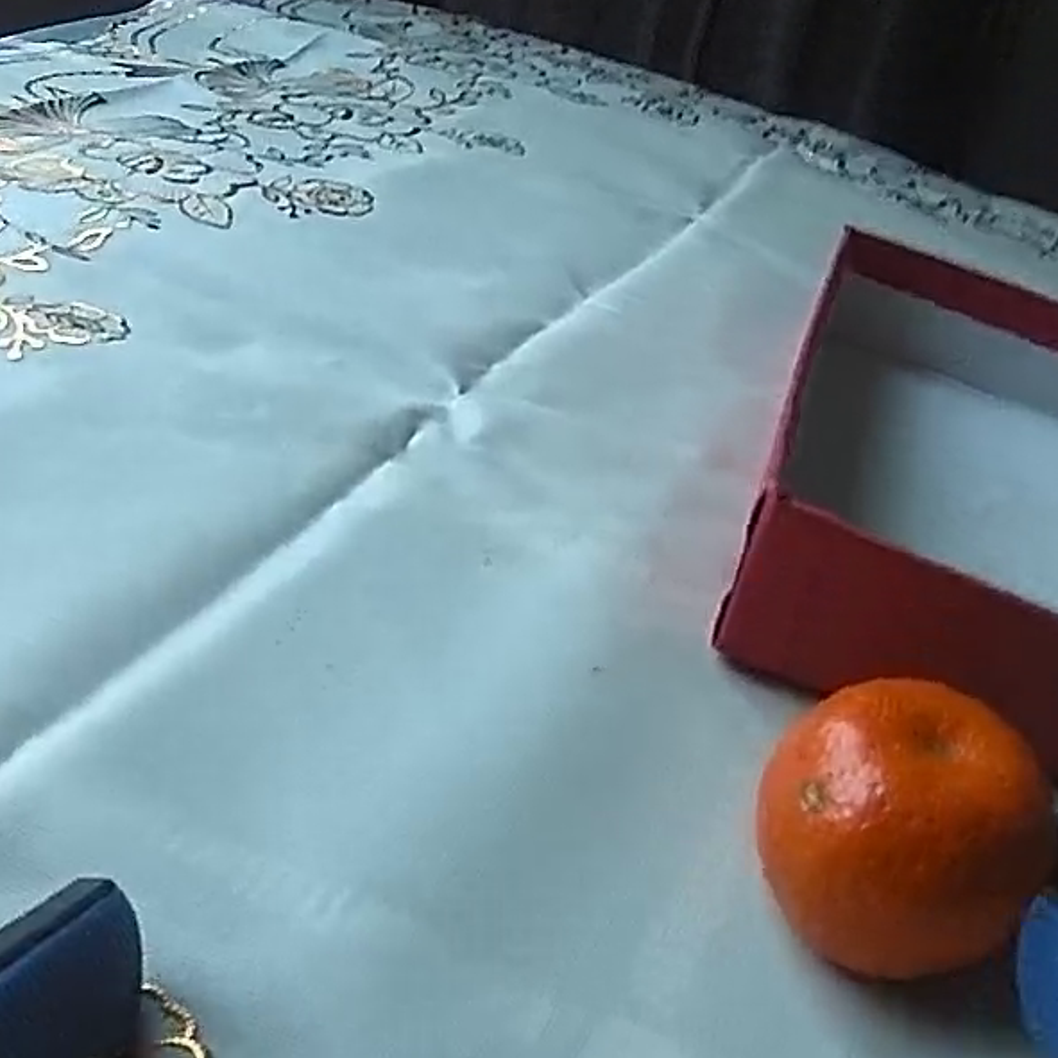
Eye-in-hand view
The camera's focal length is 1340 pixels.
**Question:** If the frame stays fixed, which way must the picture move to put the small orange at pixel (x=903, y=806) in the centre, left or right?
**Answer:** left

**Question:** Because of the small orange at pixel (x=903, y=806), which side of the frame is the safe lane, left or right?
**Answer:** left

